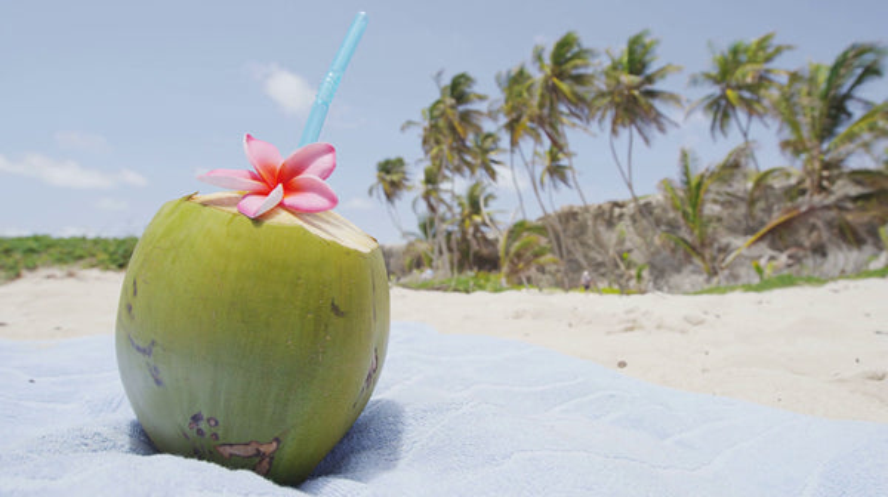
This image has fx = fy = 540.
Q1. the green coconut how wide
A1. Around 16.6cm.

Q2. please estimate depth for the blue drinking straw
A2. Around 38.7cm.

